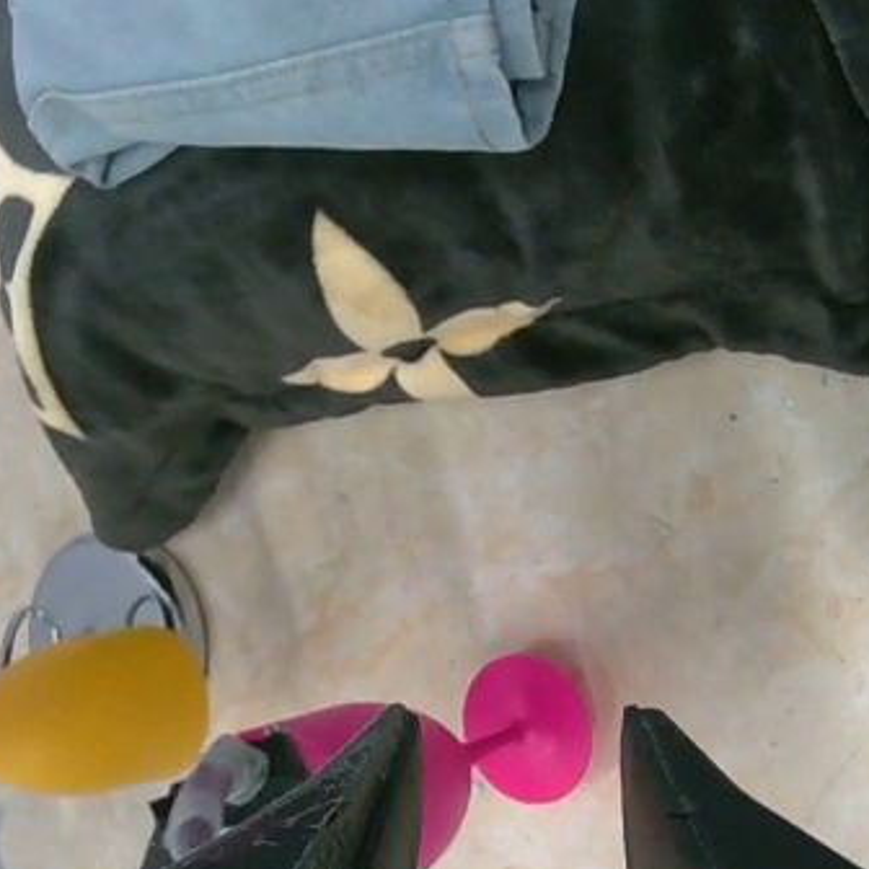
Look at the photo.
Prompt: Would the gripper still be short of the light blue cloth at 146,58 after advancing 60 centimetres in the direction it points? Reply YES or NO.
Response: NO

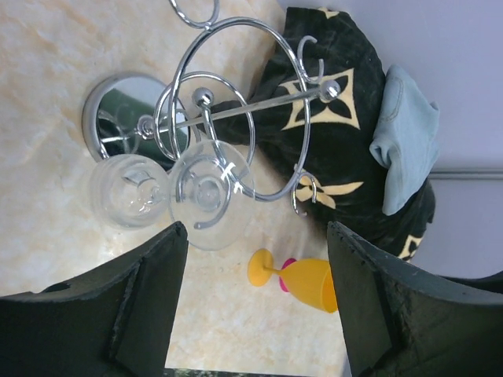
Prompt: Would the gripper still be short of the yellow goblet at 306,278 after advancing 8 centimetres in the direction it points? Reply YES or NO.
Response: YES

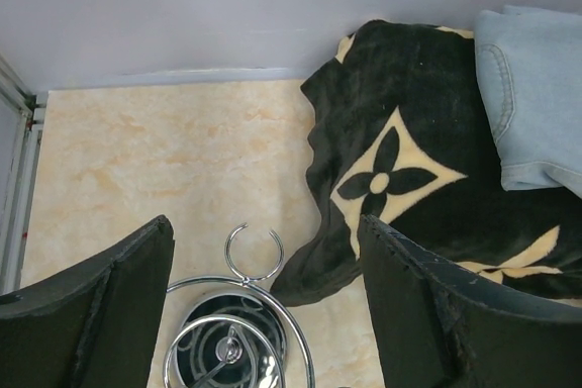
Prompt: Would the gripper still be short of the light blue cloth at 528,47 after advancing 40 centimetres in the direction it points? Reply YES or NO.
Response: NO

